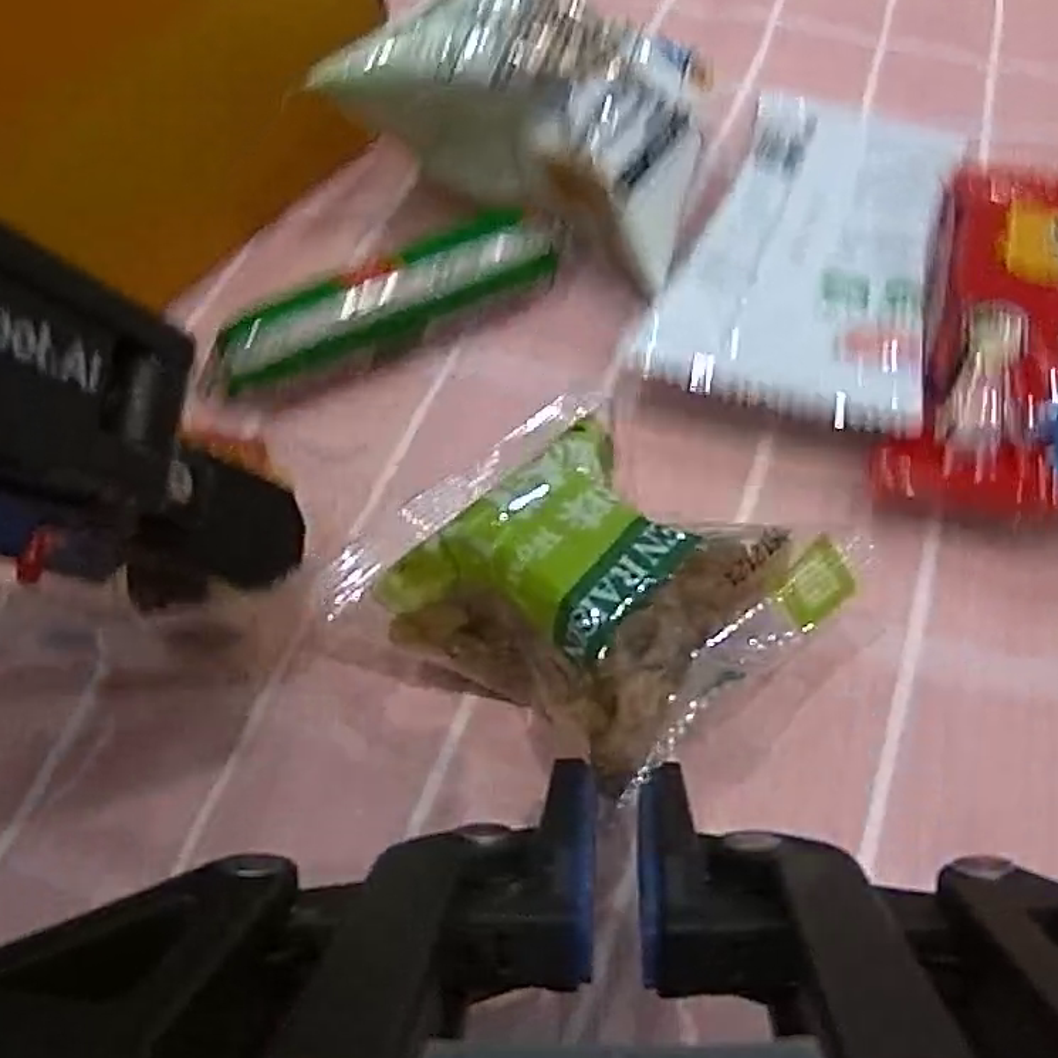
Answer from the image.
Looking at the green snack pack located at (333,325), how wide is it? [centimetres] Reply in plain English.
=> Best guess: 2.1 cm.
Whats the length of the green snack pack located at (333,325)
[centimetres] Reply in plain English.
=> 8.8 cm, roughly.
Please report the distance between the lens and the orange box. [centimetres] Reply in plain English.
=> It's roughly 19.4 cm from the lens.
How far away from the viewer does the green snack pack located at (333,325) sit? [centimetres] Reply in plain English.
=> Around 23.1 cm.
